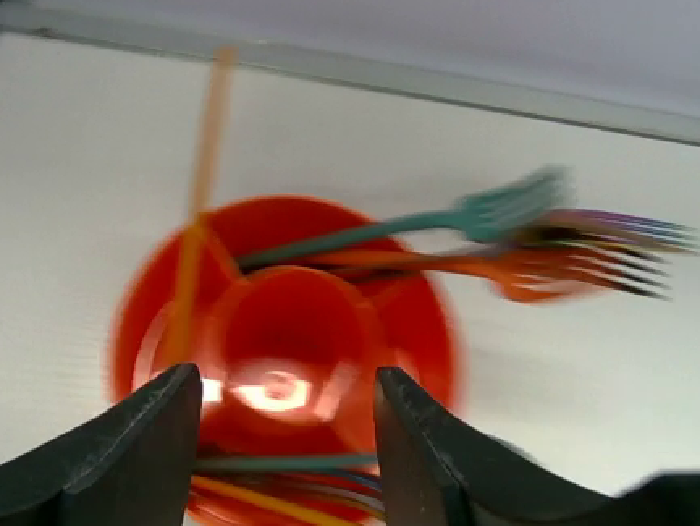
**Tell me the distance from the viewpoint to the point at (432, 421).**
0.104 m.

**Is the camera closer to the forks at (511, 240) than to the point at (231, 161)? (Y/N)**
Y.

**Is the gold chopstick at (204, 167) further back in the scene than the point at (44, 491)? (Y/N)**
Y.

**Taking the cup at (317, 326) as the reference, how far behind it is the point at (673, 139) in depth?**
0.206 m.

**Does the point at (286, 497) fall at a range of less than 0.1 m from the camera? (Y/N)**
N.

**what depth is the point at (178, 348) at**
0.240 m.

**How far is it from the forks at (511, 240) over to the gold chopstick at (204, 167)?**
0.216 m.

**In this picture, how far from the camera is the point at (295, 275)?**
0.248 m.

